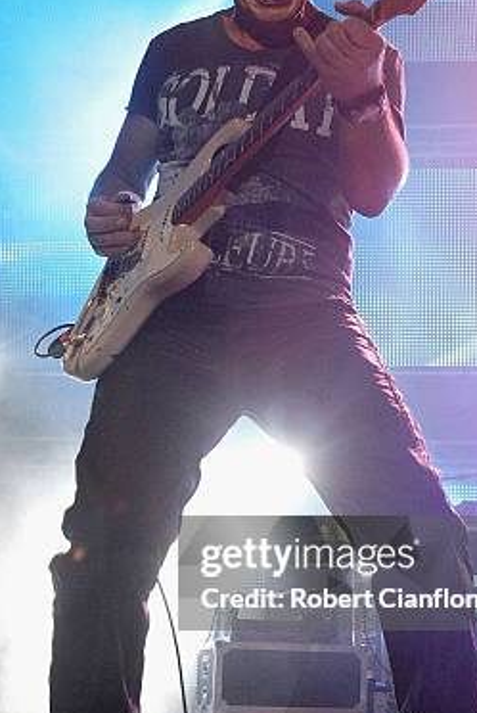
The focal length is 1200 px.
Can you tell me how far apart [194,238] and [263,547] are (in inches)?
128

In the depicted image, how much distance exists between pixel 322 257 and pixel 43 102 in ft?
21.6

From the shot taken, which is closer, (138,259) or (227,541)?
(138,259)

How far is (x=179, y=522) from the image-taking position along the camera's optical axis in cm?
224

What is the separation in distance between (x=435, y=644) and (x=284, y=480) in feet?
25.5

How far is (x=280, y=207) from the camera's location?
2313 millimetres

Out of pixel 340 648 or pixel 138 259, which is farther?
pixel 340 648

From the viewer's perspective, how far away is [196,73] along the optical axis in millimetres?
2474

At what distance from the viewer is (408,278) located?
8633 mm

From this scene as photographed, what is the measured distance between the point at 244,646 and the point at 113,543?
16.7ft

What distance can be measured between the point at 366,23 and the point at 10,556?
8.59 metres

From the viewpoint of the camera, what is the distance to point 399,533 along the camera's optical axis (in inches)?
79.5

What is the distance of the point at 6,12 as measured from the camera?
25.7 feet

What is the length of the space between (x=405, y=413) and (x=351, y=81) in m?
0.59

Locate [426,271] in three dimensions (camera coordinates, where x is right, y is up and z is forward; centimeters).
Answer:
(135, 61, 861)

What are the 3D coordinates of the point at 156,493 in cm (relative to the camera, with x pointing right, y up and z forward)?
(-15, -25, 215)

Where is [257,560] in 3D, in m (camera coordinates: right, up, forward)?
(0.09, -0.95, 5.53)

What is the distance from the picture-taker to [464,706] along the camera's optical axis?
192cm

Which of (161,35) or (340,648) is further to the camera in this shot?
(340,648)

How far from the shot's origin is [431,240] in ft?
28.1

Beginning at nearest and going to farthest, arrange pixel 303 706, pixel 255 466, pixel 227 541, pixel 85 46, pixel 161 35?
pixel 161 35, pixel 227 541, pixel 303 706, pixel 85 46, pixel 255 466

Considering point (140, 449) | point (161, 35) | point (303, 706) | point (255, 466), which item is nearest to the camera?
point (140, 449)

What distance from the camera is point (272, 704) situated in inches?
272
